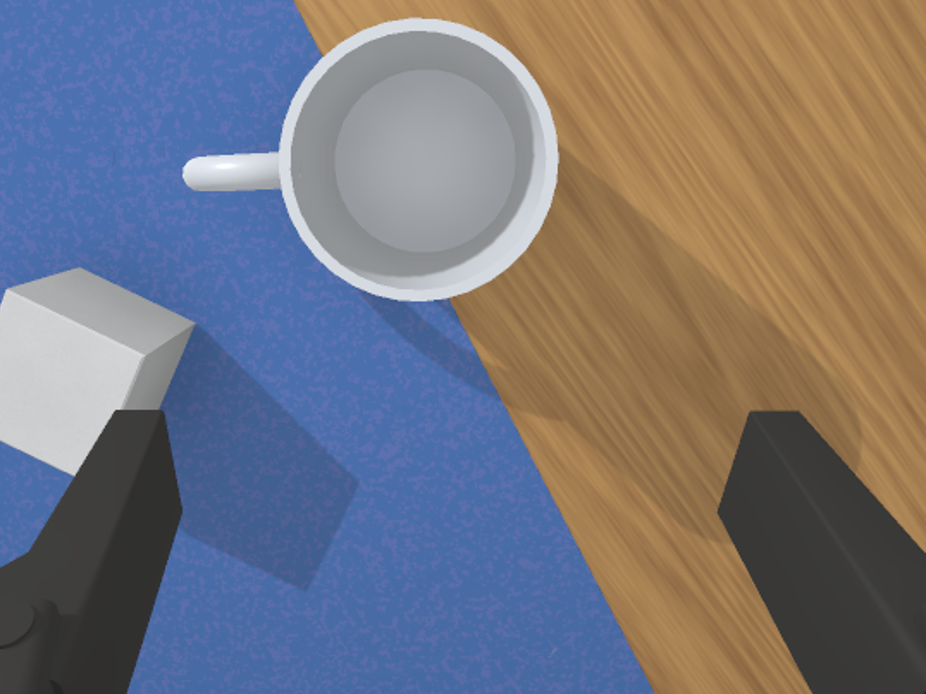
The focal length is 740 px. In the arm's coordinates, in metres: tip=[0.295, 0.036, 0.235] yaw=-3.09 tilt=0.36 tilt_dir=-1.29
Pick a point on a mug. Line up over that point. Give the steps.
Mug: at (408, 161)
Spot straight below the gripper: (446, 273)
Gap right in the image ≈ -0.014 m
Gap up in the image ≈ 0.042 m
Image right, in the arm's axes = (cos(yaw), sin(yaw)) = (cos(-3.09), sin(-3.09)) = (-0.999, -0.052)
Image up, in the arm's axes = (-sin(yaw), cos(yaw)) = (0.052, -0.999)
Move = gap right * image right + gap up * image up = -0.014 * (-0.999, -0.052) + 0.042 * (0.052, -0.999) = (0.016, -0.041) m
Goal = tip + move = (0.295, 0.036) + (0.016, -0.041) = (0.311, -0.005) m
Length of the move = sqrt(0.016^2 + (-0.041)^2) = 0.044 m
Lined up to begin with (within 0.02 m)? 0.044 >= 0.02, so no
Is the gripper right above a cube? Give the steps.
Cube: at (71, 364)
Spot straight below the gripper: (446, 273)
Gap right in the image ≈ -0.120 m
Gap up in the image ≈ -0.024 m
Image right, in the arm's axes = (cos(yaw), sin(yaw)) = (cos(-3.09), sin(-3.09)) = (-0.999, -0.052)
Image up, in the arm's axes = (-sin(yaw), cos(yaw)) = (0.052, -0.999)
Move = gap right * image right + gap up * image up = -0.120 * (-0.999, -0.052) + (-0.024) * (0.052, -0.999) = (0.119, 0.030) m
Goal = tip + move = (0.295, 0.036) + (0.119, 0.030) = (0.414, 0.066) m
Length of the move = sqrt(0.119^2 + 0.030^2) = 0.123 m
Lined up (within 0.02 m)? 0.123 >= 0.02, so no
